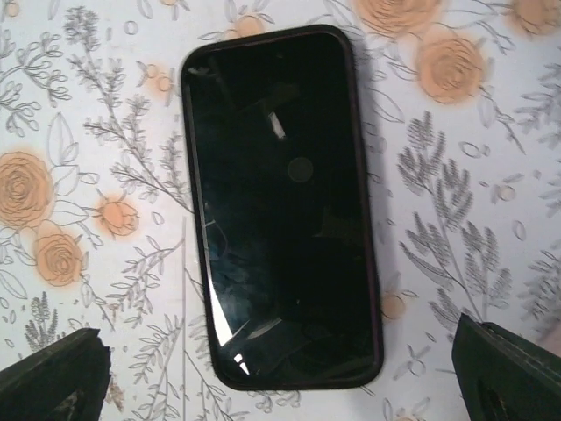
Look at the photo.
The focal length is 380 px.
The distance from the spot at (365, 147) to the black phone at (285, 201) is 4.1 centimeters.
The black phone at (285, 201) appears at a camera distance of 16.2 centimeters.
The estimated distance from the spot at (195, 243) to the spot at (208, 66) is 8.0 centimeters.
